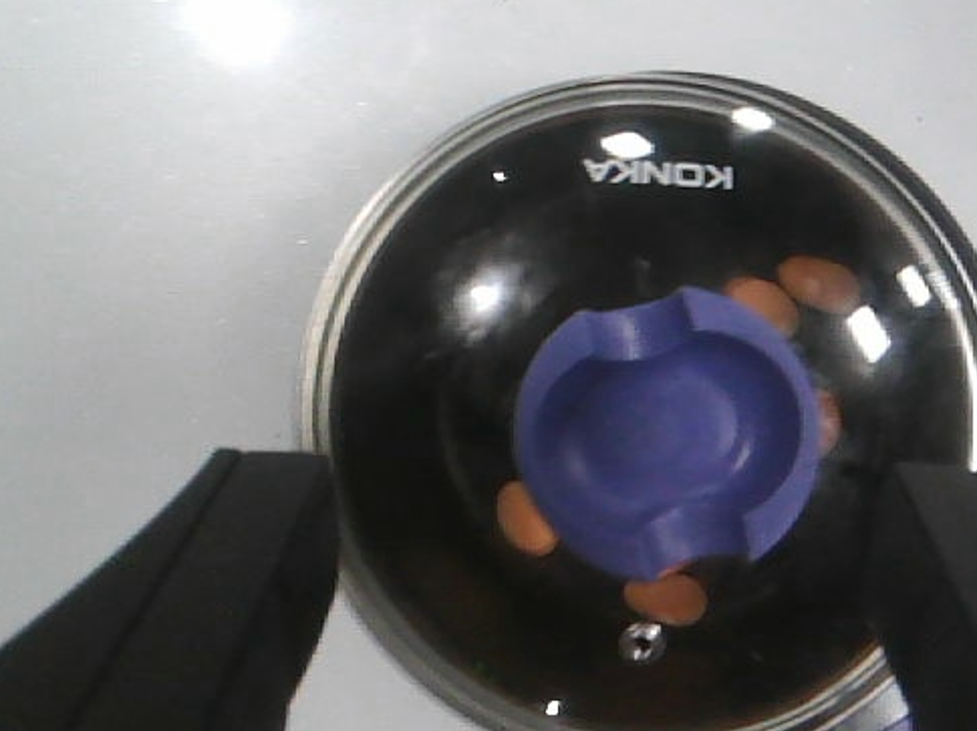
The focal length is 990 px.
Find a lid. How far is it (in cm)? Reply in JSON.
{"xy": [631, 345], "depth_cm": 19.0}
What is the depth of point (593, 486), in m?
0.189
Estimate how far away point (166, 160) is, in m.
0.331
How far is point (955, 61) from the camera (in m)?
0.325
